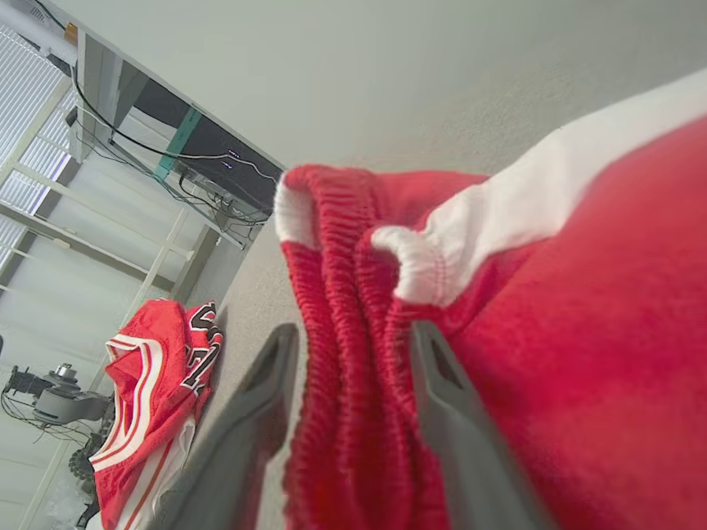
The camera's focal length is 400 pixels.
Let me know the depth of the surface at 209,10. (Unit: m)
About 0.667 m.
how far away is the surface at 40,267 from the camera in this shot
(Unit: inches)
About 90.1 in.
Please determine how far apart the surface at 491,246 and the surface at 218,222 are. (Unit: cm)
About 202.6 cm.
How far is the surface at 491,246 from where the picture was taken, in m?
About 0.147 m.
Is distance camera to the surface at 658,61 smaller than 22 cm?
Yes.
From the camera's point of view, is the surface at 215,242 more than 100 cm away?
Yes.
